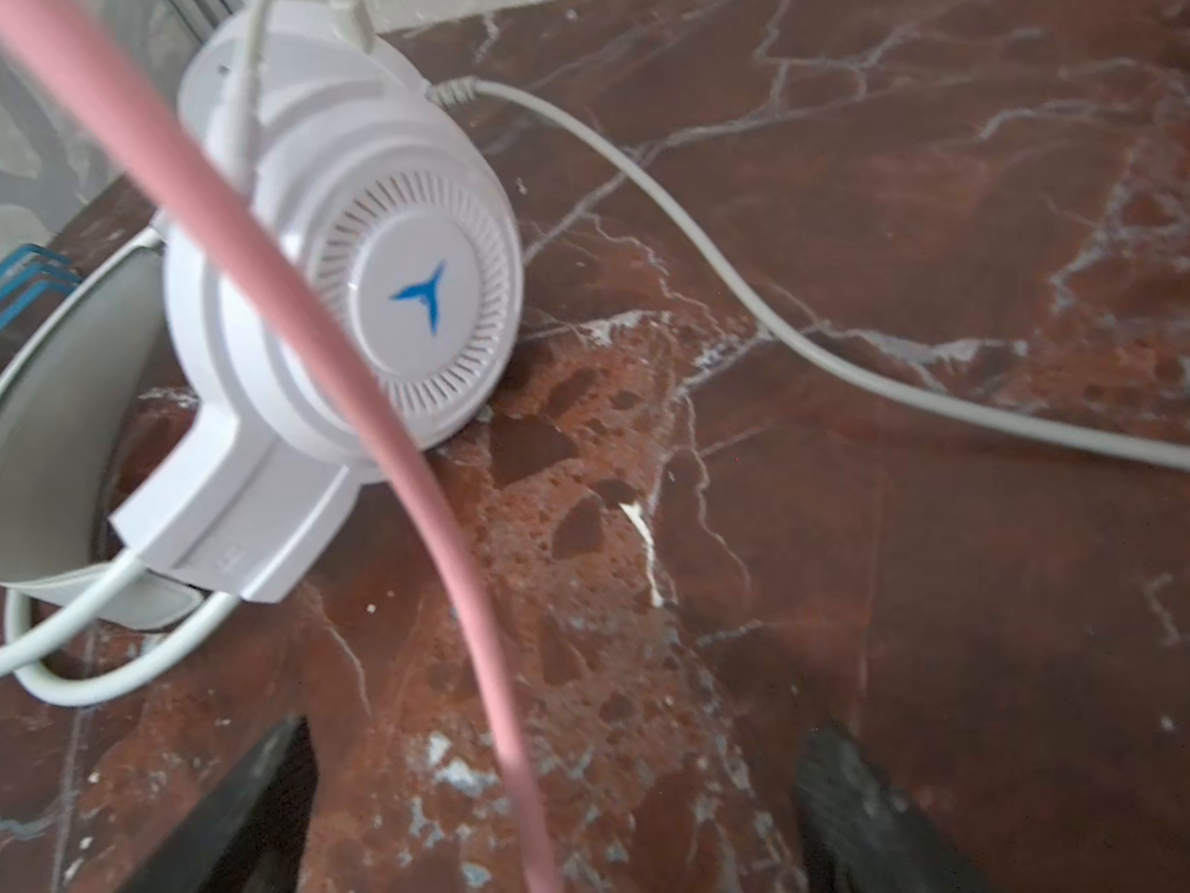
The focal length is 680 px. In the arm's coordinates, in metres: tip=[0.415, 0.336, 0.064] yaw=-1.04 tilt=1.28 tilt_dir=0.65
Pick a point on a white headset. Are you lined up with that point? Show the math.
White headset: pixel (383, 211)
Going straight down, the gripper lands at: (645, 843)
Error right in the picture ≈ -0.028 m
Error up in the picture ≈ 0.107 m
Picture right, in the arm's axes = (cos(yaw), sin(yaw)) = (cos(-1.04), sin(-1.04)) = (0.506, -0.862)
Picture up, in the arm's axes = (-sin(yaw), cos(yaw)) = (0.862, 0.506)
Move = error right × picture right + error up × picture up = -0.028 × (0.506, -0.862) + 0.107 × (0.862, 0.506) = (0.078, 0.078) m
Target = tip + move = (0.415, 0.336) + (0.078, 0.078) = (0.493, 0.414) m
Distance to move = √(0.078² + 0.078²) = 0.110 m
Lined up (within 0.02 m)? 0.110 ≥ 0.02, so no
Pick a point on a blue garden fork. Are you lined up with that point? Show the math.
Blue garden fork: pixel (33, 274)
Going straight down, the gripper lands at: (645, 843)
Error right in the picture ≈ -0.326 m
Error up in the picture ≈ 0.289 m
Picture right, in the arm's axes = (cos(yaw), sin(yaw)) = (cos(-1.04), sin(-1.04)) = (0.506, -0.862)
Picture up, in the arm's axes = (-sin(yaw), cos(yaw)) = (0.862, 0.506)
Move = error right × picture right + error up × picture up = -0.326 × (0.506, -0.862) + 0.289 × (0.862, 0.506) = (0.084, 0.427) m
Target = tip + move = (0.415, 0.336) + (0.084, 0.427) = (0.499, 0.763) m
Distance to move = √(0.084² + 0.427²) = 0.435 m
Lined up (within 0.02 m)? 0.435 ≥ 0.02, so no
